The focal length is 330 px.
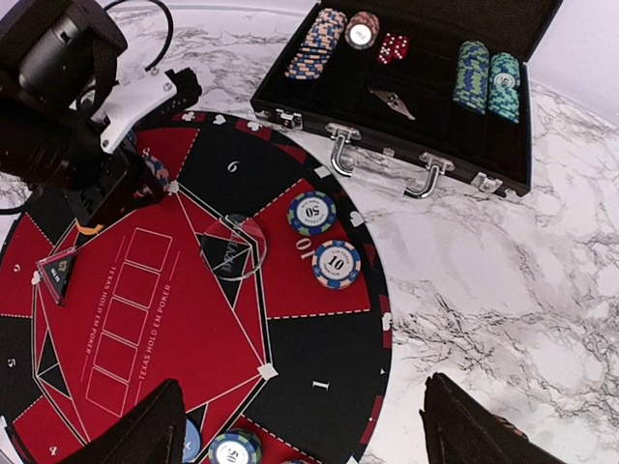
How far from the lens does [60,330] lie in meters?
0.280

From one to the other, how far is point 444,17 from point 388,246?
30.6cm

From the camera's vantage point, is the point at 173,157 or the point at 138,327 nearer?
the point at 138,327

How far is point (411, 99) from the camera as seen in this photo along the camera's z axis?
0.343 meters

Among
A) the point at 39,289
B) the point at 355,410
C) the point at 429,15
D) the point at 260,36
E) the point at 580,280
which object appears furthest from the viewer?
the point at 260,36

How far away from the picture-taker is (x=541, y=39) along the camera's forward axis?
291 mm

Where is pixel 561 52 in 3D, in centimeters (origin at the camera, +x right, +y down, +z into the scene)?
(35.1, -23.9, 31.1)

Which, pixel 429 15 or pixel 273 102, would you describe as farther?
pixel 429 15

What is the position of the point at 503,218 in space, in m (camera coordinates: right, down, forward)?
(0.206, -0.011, 0.299)

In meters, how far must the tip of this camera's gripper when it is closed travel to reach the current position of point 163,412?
0.042

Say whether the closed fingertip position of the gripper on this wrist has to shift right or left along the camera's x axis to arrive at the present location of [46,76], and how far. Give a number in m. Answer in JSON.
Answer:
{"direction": "left", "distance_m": 0.136}

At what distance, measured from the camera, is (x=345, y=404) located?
24.8 centimetres

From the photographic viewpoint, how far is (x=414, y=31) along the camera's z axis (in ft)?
1.189

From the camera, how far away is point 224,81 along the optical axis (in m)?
0.380

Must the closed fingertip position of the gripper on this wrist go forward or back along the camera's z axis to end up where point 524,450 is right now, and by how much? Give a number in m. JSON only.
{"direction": "back", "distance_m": 0.044}

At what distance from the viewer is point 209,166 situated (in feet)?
1.095

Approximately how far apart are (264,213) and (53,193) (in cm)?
28.0

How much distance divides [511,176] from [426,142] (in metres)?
0.092

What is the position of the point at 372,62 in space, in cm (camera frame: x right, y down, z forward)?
(8.5, -20.0, 36.1)

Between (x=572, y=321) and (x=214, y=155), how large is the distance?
0.416 m

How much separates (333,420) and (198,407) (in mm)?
115

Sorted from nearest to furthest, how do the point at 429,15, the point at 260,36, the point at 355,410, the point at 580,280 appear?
the point at 355,410 → the point at 580,280 → the point at 429,15 → the point at 260,36

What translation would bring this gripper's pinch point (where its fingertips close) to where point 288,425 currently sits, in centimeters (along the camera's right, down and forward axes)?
(-1.2, 11.0, 15.0)

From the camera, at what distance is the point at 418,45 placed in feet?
1.202

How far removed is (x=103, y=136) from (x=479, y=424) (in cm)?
27.3

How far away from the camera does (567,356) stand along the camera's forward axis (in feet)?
0.800

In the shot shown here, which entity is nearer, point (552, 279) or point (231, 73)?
point (552, 279)
